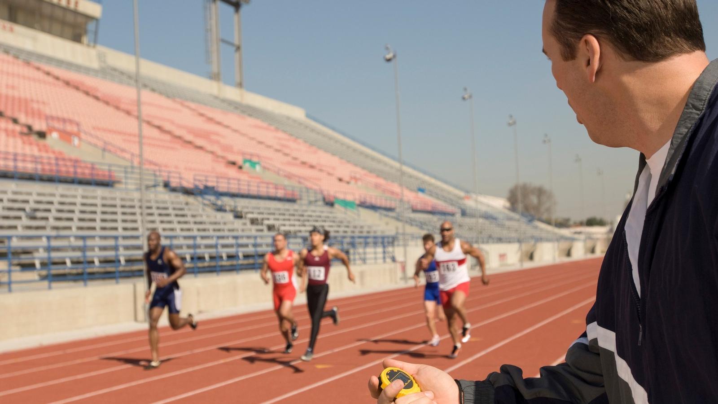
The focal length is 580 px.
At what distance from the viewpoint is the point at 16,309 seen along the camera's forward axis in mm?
11102

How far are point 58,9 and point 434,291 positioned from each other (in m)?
37.4

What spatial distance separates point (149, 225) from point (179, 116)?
20029 mm

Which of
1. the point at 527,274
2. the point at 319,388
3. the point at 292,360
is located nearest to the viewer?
the point at 319,388

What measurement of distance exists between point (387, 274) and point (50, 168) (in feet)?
40.5

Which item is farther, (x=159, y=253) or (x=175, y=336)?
(x=175, y=336)

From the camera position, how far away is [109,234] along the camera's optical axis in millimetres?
14562

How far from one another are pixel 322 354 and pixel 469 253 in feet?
9.62

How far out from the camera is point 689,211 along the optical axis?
2.73 ft

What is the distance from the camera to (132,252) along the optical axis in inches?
579

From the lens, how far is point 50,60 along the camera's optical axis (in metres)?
34.6

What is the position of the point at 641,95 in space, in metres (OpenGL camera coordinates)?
(0.47, 0.18, -0.96)

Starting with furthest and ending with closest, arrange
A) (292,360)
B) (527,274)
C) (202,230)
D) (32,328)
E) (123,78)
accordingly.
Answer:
(123,78) > (527,274) > (202,230) > (32,328) > (292,360)

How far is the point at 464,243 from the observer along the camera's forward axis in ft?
31.5

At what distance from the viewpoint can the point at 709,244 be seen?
0.79m

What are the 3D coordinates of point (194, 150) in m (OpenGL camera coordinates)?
(-8.46, 2.65, -29.81)

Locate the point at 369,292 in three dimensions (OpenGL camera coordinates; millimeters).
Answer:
(359, -3061, -19672)

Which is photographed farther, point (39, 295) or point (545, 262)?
point (545, 262)

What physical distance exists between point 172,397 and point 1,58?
99.5 feet

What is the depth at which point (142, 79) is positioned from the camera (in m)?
41.1

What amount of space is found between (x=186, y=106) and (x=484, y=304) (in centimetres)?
2916

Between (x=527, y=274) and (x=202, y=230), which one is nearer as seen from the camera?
(x=202, y=230)

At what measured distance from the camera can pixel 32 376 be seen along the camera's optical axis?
8.34 m
